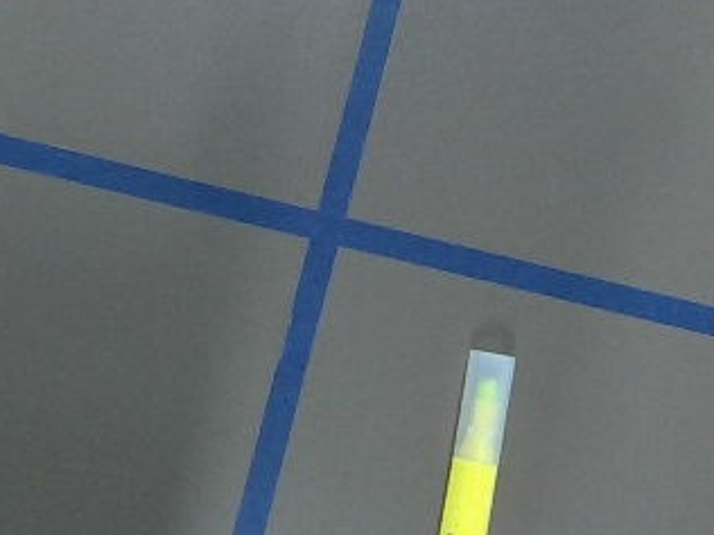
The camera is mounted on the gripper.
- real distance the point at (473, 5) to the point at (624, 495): 17.6 cm
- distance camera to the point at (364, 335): 35.8 cm
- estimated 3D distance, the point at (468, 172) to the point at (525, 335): 5.9 cm
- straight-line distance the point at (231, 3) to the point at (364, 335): 12.4 cm
